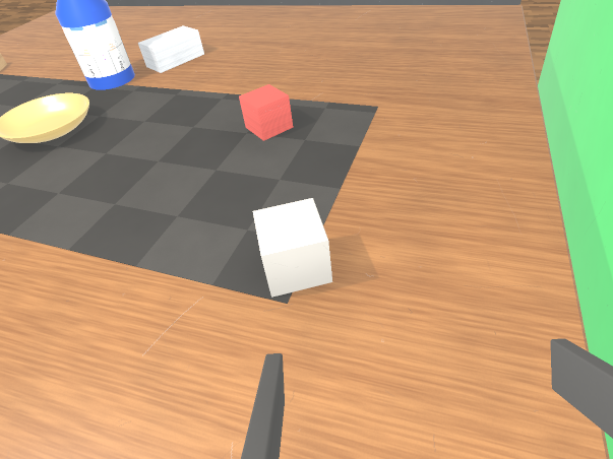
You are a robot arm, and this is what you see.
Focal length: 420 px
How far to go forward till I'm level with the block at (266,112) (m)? Around 0.24m
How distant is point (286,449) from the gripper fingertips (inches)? Around 4in
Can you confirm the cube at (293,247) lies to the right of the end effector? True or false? False
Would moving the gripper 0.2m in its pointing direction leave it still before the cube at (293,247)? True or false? False
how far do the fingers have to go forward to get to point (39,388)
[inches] Around 3in
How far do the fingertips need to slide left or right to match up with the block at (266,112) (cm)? Left by 7cm
